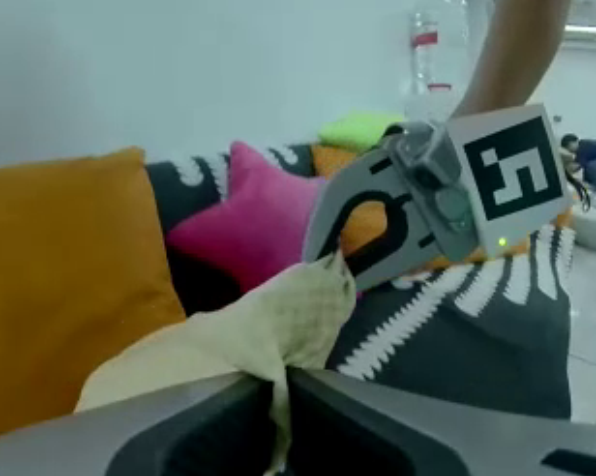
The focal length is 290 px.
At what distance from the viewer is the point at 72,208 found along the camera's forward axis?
0.252 metres

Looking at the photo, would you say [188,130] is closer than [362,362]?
No

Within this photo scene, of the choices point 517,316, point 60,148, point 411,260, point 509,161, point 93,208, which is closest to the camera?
point 509,161

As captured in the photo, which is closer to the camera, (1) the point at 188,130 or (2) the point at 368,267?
(2) the point at 368,267

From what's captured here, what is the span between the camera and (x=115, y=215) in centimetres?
28.9

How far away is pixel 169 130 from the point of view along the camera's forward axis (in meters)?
0.495

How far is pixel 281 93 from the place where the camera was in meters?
0.683

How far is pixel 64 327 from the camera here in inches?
8.20

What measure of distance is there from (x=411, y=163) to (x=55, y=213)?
1.069 ft

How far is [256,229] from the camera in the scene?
1.453 ft

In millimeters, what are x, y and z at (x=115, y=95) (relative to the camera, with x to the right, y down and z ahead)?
(-306, -240, 404)

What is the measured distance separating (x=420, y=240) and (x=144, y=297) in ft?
0.877

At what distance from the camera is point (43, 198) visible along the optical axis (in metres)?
0.234

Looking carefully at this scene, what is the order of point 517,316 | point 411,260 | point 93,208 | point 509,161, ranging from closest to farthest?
point 509,161, point 411,260, point 93,208, point 517,316

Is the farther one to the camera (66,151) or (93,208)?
(66,151)

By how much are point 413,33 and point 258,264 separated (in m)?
1.364

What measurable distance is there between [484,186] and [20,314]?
1.219 feet

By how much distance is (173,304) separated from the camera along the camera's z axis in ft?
1.015

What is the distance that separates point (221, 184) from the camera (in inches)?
20.77

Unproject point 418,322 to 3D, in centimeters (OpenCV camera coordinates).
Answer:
(20.0, 14.0, 45.8)

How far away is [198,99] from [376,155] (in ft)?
1.534

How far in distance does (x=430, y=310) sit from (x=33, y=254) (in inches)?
21.98

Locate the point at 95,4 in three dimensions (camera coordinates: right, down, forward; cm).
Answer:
(-33.0, -38.8, 33.3)
